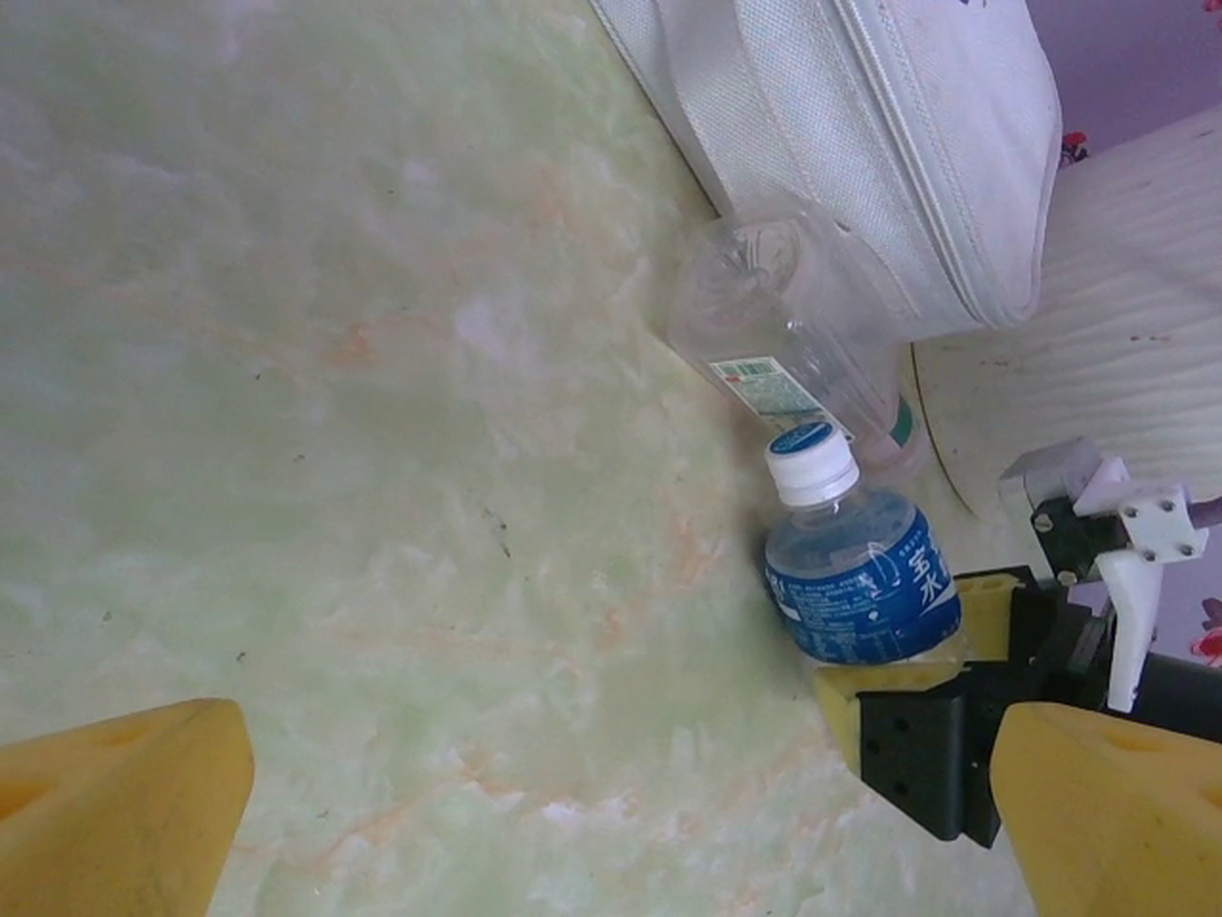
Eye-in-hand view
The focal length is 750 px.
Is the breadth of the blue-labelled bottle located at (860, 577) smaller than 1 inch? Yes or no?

No.

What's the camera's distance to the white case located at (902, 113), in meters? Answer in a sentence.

Seen from the camera, the white case located at (902, 113) lies at a depth of 0.258 meters.

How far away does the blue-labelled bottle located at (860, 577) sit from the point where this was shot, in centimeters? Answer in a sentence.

The depth of the blue-labelled bottle located at (860, 577) is 27.5 centimeters.

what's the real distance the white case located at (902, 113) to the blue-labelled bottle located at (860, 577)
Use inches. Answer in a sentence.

The white case located at (902, 113) and the blue-labelled bottle located at (860, 577) are 6.5 inches apart.

